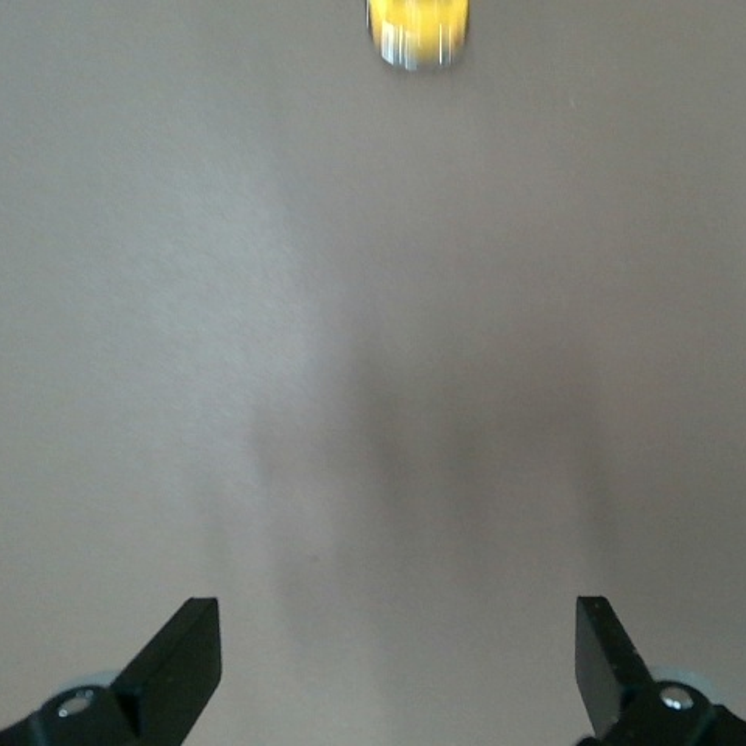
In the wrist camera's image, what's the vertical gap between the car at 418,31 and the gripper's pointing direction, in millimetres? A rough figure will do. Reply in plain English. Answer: You need 200 mm up.
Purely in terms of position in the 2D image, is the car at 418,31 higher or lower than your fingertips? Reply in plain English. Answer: The car at 418,31 is higher in the 2D image.
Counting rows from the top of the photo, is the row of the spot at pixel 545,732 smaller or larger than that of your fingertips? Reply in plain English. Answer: The row number is larger for the spot at pixel 545,732.
